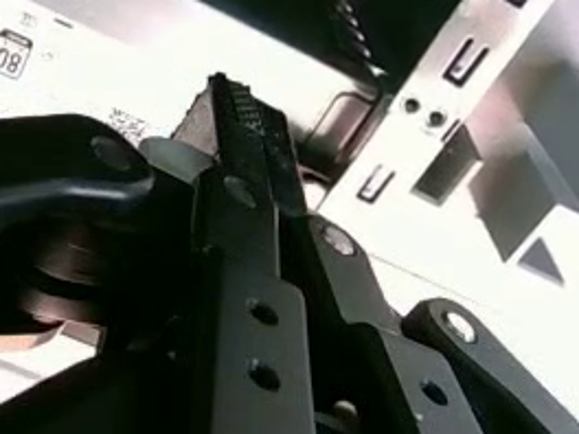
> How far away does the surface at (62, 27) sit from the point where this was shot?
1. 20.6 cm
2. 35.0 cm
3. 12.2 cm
1.
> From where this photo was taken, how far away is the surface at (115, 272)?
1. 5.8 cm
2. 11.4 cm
2.
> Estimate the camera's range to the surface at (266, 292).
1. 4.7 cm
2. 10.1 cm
2.
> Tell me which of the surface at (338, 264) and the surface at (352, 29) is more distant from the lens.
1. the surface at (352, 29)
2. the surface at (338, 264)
1.
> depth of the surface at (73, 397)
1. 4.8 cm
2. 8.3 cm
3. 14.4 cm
2.
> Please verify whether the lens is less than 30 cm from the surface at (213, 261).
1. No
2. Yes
2.
